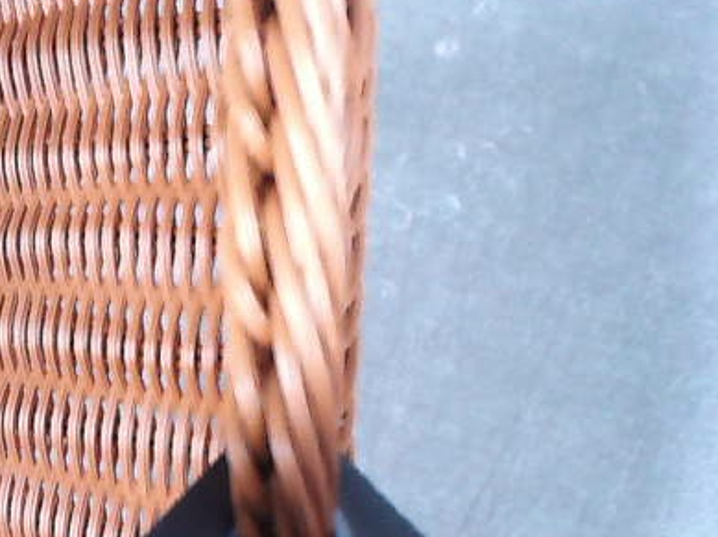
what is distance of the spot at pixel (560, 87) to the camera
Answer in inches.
17.3 inches
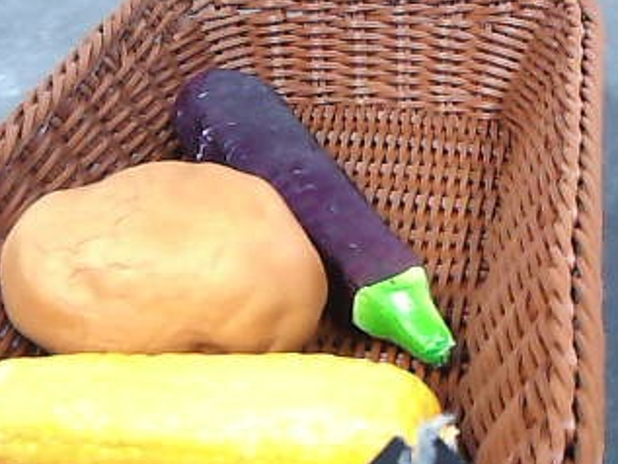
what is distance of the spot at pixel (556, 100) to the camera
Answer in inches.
11.8 inches
